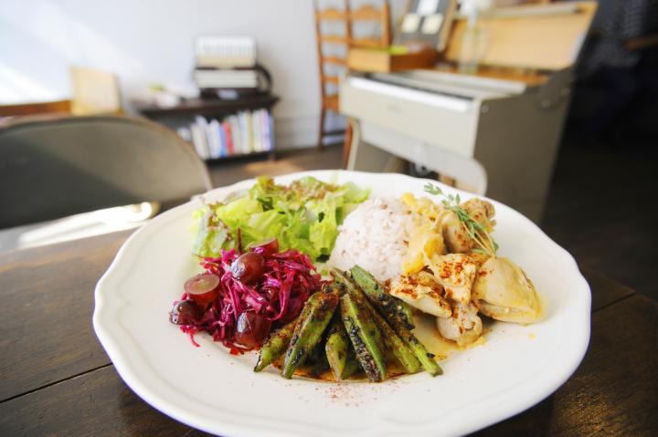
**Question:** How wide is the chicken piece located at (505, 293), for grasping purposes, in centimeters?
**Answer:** 3.8 cm

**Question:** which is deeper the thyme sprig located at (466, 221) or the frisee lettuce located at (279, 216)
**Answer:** The frisee lettuce

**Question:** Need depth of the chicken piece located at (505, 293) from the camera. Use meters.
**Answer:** 0.247 m

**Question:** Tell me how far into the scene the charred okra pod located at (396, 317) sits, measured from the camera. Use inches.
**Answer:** 10.2 in

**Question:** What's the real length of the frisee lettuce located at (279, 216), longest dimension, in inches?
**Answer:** 4.6 in

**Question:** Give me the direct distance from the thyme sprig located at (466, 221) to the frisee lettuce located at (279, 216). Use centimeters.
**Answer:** 12.8 cm

